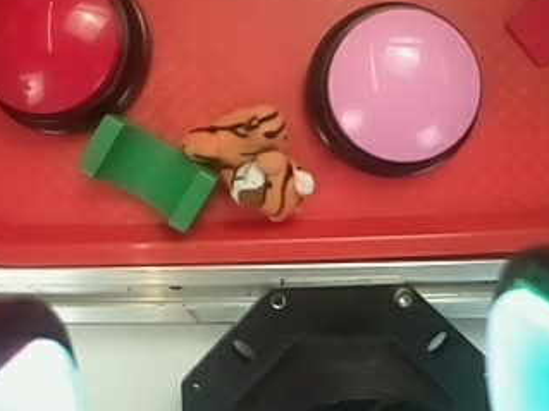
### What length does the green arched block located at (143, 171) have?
Approximately 5.9 cm

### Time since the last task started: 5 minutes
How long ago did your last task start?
5 minutes ago

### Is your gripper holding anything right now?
No, nothing.

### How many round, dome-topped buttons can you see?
There are two round buttons in view.

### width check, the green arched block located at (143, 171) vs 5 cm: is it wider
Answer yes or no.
No

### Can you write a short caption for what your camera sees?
A small striped toy lies among colourful objects on a red surface.

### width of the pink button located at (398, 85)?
Approximately 8.1 cm

